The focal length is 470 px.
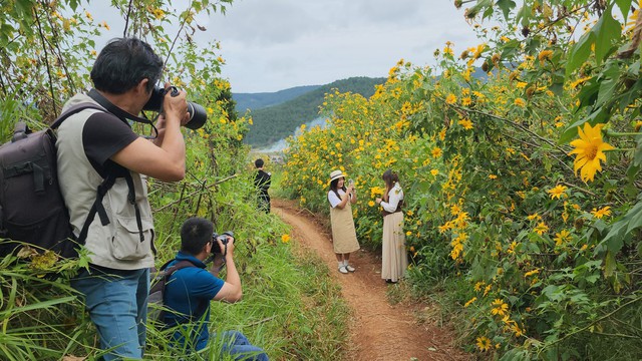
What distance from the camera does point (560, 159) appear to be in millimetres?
2740

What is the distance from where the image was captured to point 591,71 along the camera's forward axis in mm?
1946

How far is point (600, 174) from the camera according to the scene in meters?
2.55

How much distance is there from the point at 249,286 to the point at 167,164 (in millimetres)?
2808

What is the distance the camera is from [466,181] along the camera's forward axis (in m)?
3.18

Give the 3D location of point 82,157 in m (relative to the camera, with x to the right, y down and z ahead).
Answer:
(-0.78, -0.07, 1.55)

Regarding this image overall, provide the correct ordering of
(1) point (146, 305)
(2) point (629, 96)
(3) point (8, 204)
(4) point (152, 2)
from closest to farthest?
(2) point (629, 96), (3) point (8, 204), (1) point (146, 305), (4) point (152, 2)

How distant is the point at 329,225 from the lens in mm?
9219

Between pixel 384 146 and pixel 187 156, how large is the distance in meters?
3.52

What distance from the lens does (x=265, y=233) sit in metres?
4.61

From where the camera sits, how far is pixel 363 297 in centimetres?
575

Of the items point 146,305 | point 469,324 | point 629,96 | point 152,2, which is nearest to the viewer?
point 629,96

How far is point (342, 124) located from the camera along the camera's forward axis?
36.9 ft

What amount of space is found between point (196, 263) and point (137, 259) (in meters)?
0.93

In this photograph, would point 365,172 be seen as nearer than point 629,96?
No

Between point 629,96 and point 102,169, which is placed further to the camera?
point 102,169

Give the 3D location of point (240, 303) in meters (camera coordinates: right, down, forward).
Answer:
(-0.64, 0.97, 3.73)

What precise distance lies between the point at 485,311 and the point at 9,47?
3769mm

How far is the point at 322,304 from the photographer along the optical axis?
500 cm

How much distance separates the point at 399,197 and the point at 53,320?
486 cm

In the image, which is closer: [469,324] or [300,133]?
[469,324]

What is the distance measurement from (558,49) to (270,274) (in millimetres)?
3288

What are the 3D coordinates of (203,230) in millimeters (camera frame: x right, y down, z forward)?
(-644, 271, 2584)
